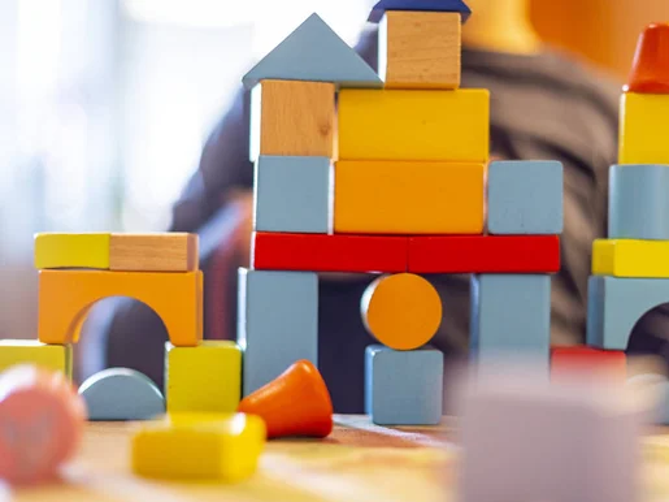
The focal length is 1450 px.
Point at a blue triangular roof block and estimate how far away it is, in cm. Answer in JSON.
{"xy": [315, 59], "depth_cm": 54.9}
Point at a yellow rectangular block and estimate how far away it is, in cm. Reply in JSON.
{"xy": [415, 125], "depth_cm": 55.4}
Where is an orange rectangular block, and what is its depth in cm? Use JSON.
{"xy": [107, 284], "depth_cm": 54.4}
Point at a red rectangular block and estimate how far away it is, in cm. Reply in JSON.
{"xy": [330, 252], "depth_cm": 54.6}
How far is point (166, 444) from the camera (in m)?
0.45
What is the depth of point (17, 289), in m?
0.60
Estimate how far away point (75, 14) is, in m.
0.60
